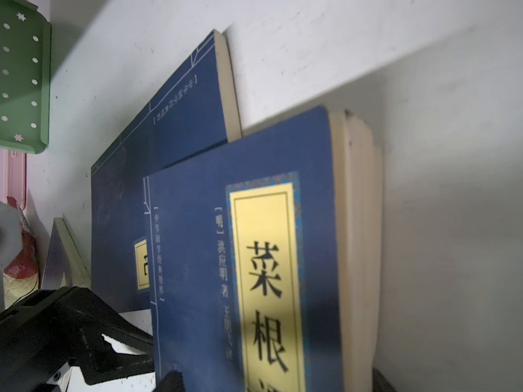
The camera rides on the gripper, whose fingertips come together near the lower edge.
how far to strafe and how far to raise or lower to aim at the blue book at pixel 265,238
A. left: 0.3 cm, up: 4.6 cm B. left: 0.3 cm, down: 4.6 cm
A
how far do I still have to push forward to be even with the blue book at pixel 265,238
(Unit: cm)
1.5 cm
